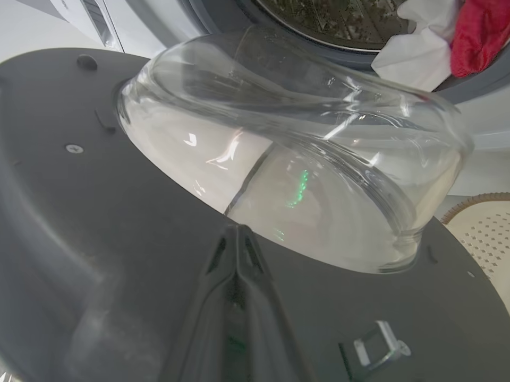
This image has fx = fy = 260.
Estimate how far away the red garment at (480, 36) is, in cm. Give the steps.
Real size: about 4.3 cm
Endpoints: (455, 31), (506, 41)
Size in the image = sqrt((506 - 455)^2 + (41 - 31)^2) = 52 px
Distance = focal length * real size / size in the image = 260 * 4.3 / 52 = 21.5 cm
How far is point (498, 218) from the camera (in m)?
0.359
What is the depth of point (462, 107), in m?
0.268
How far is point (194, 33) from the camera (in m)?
0.322
